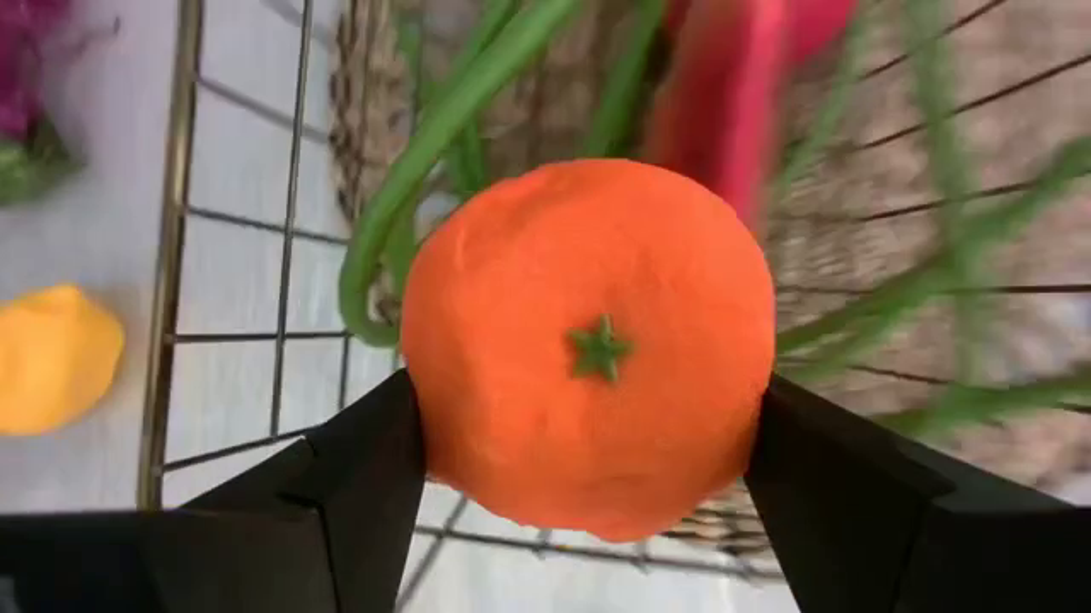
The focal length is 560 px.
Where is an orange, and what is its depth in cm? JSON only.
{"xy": [588, 346], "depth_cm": 8.7}
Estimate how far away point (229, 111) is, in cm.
26.1
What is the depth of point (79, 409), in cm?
23.6
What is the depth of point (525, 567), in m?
0.238
